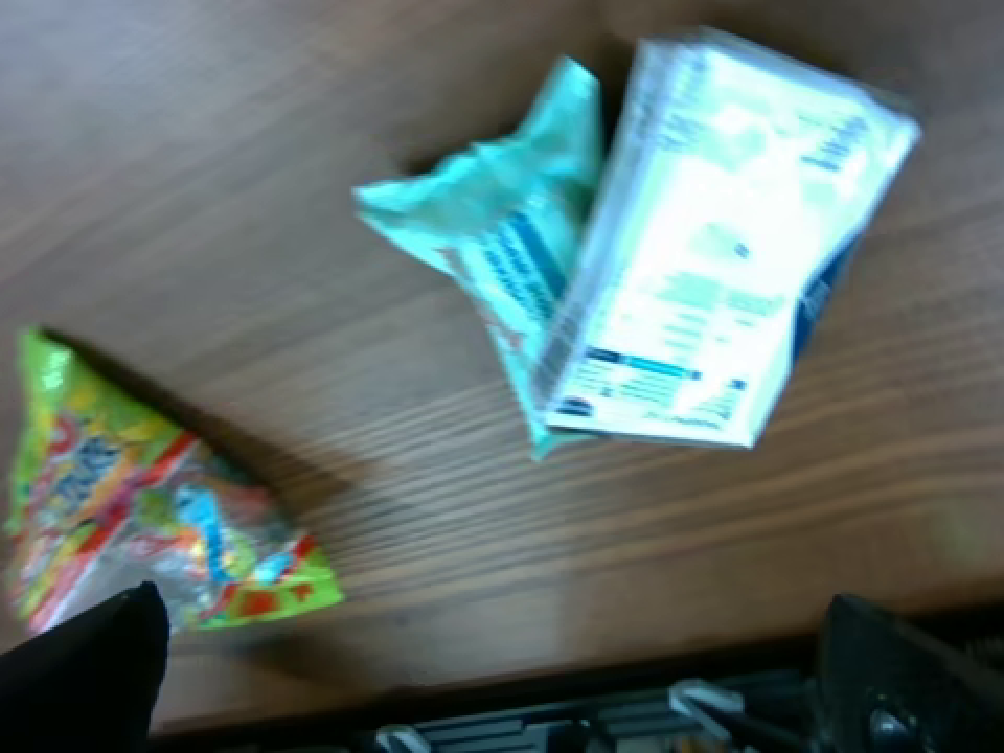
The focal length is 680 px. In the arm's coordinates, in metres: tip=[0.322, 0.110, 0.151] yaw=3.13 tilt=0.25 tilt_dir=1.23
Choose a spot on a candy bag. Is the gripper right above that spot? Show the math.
Candy bag: pixel (137, 511)
Spot straight below the gripper: (530, 218)
Error right in the image ≈ -0.168 m
Error up in the image ≈ -0.145 m
Image right, in the arm's axes = (cos(yaw), sin(yaw)) = (cos(3.13), sin(3.13)) = (-1.000, 0.012)
Image up, in the arm's axes = (-sin(yaw), cos(yaw)) = (-0.012, -1.000)
Move = error right × image right + error up × image up = -0.168 × (-1.000, 0.012) + (-0.145) × (-0.012, -1.000) = (0.170, 0.143) m
Target = tip + move = (0.322, 0.110) + (0.170, 0.143) = (0.492, 0.253) m
Length of the move = √(0.170² + 0.143²) = 0.222 m
Lined up (within 0.02 m)? 0.222 ≥ 0.02, so no
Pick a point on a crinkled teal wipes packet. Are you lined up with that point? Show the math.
Crinkled teal wipes packet: pixel (486, 218)
Spot straight below the gripper: (530, 218)
Error right in the image ≈ -0.013 m
Error up in the image ≈ -0.001 m
Image right, in the arm's axes = (cos(yaw), sin(yaw)) = (cos(3.13), sin(3.13)) = (-1.000, 0.012)
Image up, in the arm's axes = (-sin(yaw), cos(yaw)) = (-0.012, -1.000)
Move = error right × image right + error up × image up = -0.013 × (-1.000, 0.012) + (-0.001) × (-0.012, -1.000) = (0.013, 0.001) m
Target = tip + move = (0.322, 0.110) + (0.013, 0.001) = (0.335, 0.111) m
Length of the move = √(0.013² + 0.001²) = 0.013 m
Lined up (within 0.02 m)? 0.013 < 0.02, so yes
